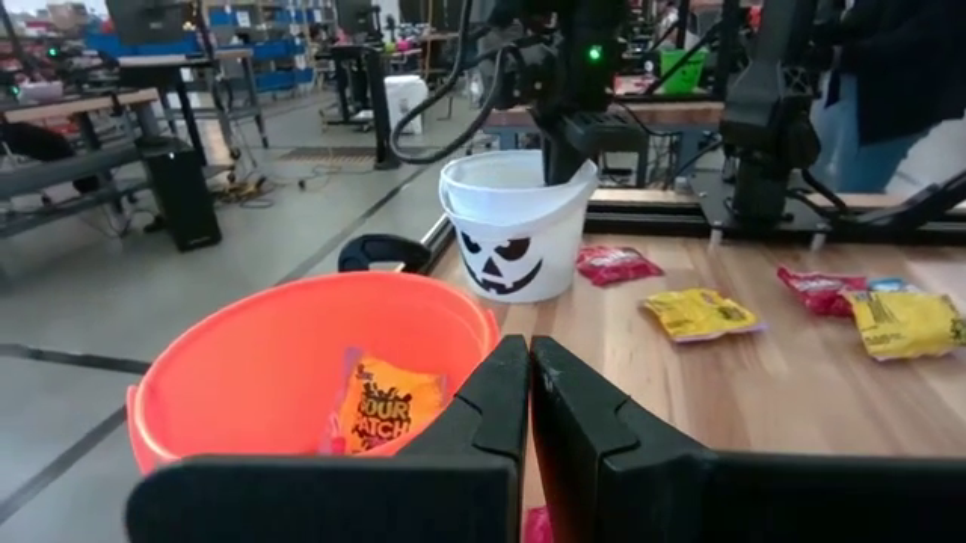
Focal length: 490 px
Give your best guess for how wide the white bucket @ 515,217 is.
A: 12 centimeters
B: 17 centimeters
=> A
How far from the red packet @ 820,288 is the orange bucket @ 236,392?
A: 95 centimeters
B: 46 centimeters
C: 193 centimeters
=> B
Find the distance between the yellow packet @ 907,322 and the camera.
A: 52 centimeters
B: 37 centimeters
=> B
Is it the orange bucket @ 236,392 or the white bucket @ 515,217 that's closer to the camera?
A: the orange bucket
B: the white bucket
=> A
